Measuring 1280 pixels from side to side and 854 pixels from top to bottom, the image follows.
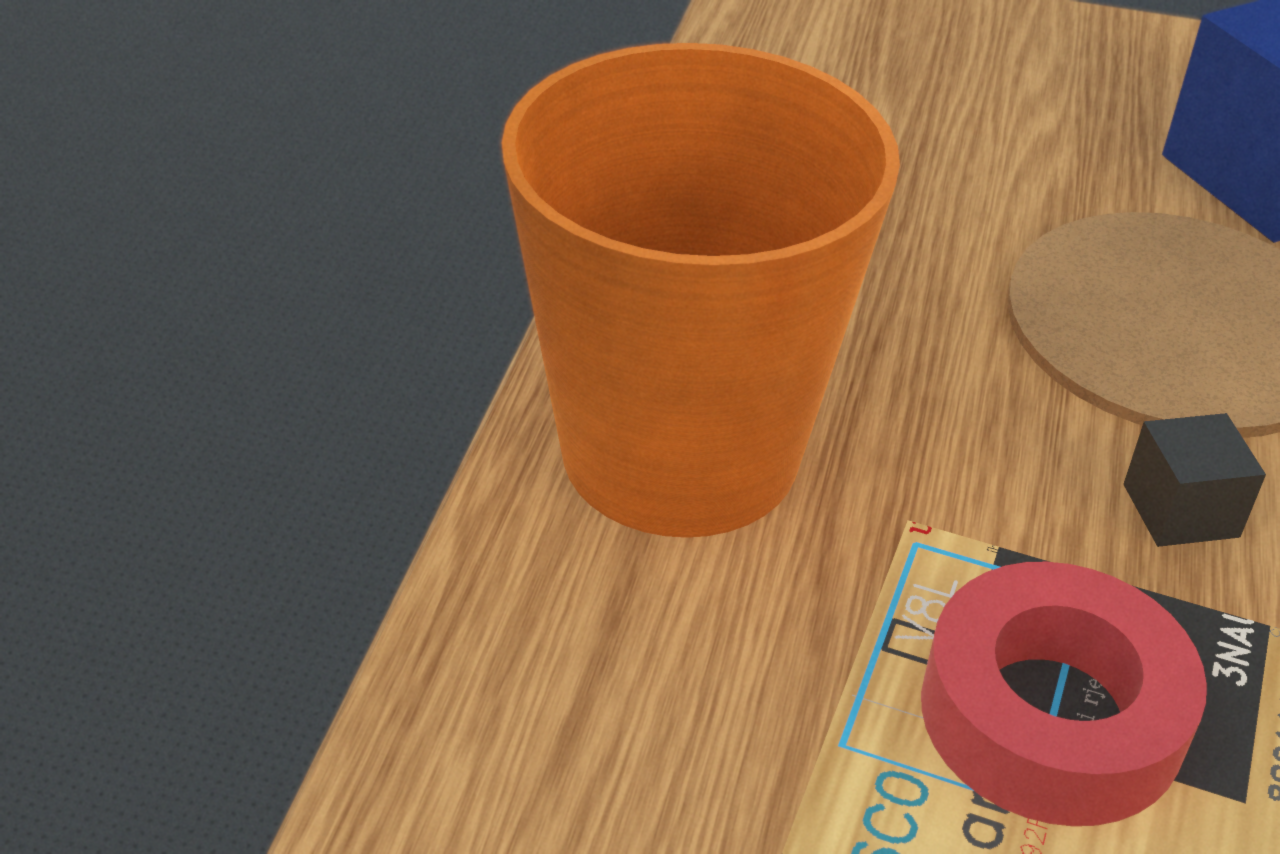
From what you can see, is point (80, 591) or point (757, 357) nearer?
point (757, 357)

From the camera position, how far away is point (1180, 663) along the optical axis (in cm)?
35.7

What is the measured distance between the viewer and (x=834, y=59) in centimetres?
58.0

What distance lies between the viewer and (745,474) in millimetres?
393

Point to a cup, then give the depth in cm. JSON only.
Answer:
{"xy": [682, 336], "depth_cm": 35.1}

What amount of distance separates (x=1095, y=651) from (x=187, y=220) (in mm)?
1825

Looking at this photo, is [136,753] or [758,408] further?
[136,753]

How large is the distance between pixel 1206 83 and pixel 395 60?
194.6 cm

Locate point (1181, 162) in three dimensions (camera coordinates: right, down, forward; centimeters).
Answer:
(17.6, -8.6, 53.2)

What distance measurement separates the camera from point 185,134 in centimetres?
218.4

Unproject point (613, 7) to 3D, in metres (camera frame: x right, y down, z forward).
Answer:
(-0.040, -0.632, 2.470)

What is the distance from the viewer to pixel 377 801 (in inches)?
13.73

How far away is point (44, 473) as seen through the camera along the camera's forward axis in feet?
5.615

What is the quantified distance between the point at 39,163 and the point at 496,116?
59.9cm

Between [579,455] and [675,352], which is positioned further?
[579,455]

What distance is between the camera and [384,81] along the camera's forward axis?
7.534ft

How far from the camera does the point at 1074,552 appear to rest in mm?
408

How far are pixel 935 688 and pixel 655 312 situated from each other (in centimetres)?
10.2
